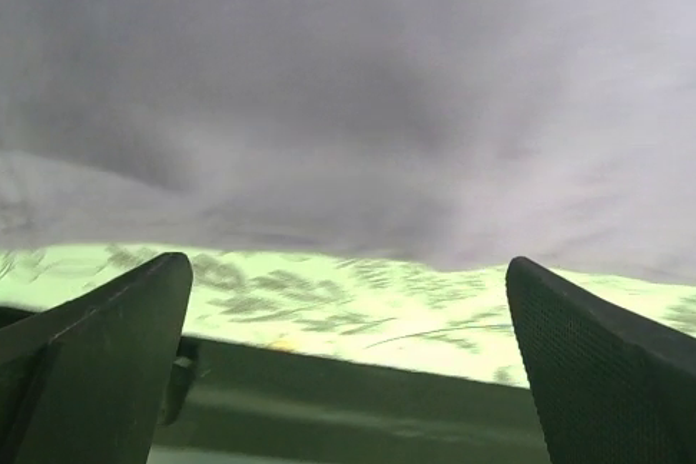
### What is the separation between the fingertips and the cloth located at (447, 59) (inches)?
~2.4 in

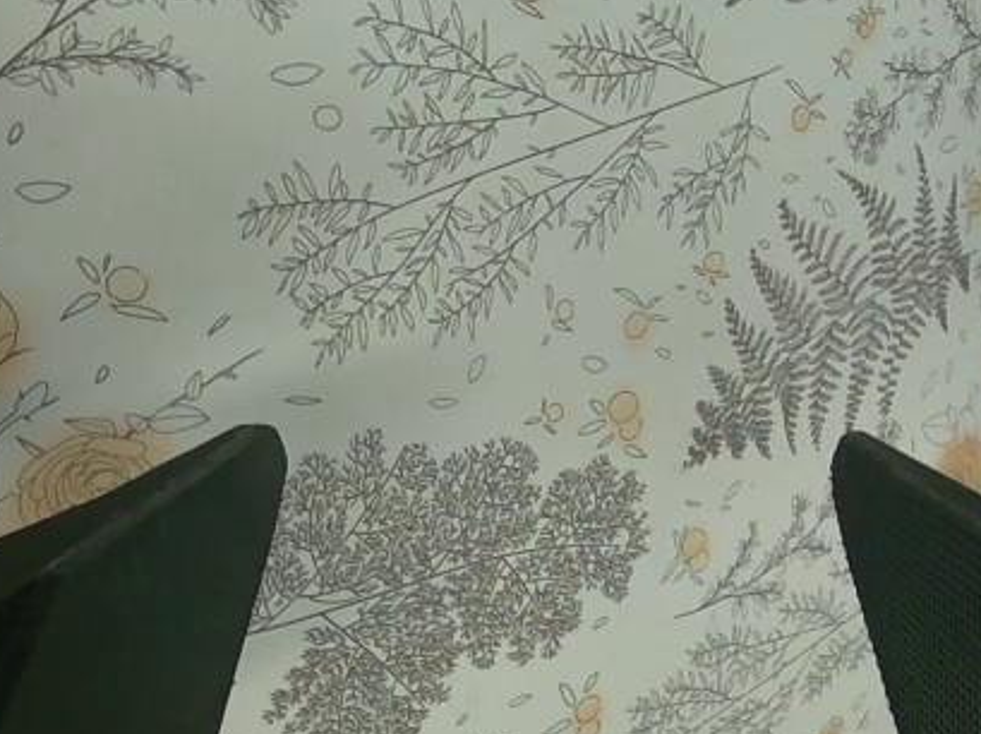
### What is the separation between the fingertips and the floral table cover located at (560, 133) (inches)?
~4.6 in

